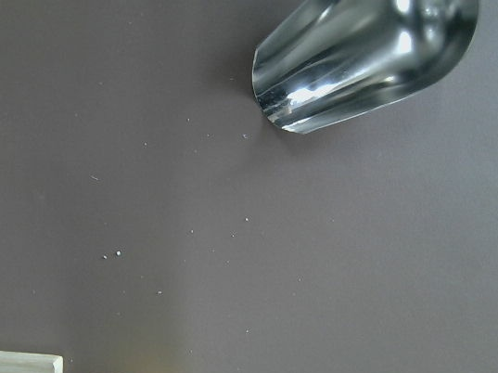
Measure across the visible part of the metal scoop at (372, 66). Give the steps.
Actual span ≈ 13.2 cm
Edge pixels: (253, 66), (453, 66)
Span in pixels = 453 - 253 = 200 px
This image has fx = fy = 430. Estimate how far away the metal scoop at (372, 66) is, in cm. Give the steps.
Distance = focal length × actual span / span in pixels = 430 × 13.2 / 200 = 28.4 cm
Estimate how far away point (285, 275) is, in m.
0.334
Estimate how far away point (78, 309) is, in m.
0.343
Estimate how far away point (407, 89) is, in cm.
28.9
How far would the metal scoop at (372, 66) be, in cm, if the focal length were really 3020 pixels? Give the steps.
Distance = focal length × actual span / span in pixels = 3020 × 13.2 / 200 = 199.3 cm
